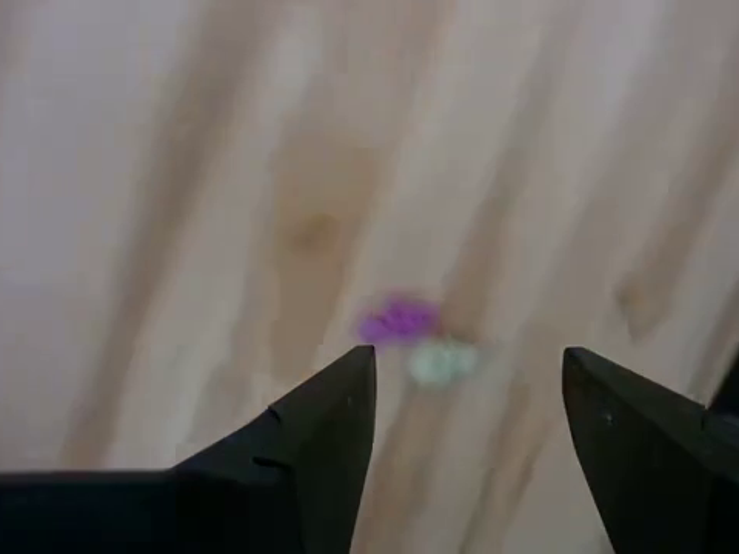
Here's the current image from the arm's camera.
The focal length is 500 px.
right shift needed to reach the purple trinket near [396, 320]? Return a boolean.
False

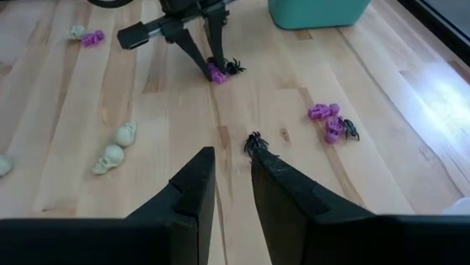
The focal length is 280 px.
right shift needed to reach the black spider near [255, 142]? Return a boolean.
True

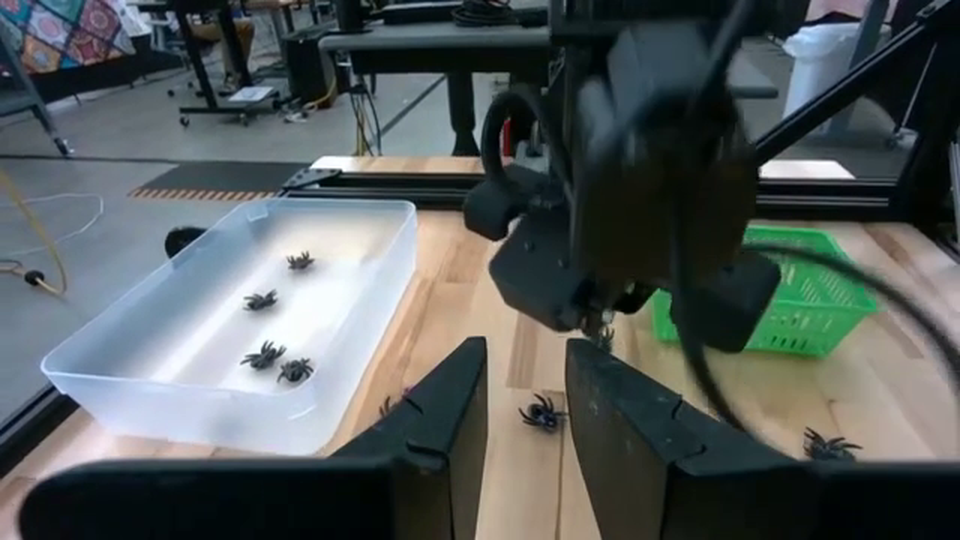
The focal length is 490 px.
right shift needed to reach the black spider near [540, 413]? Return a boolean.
True

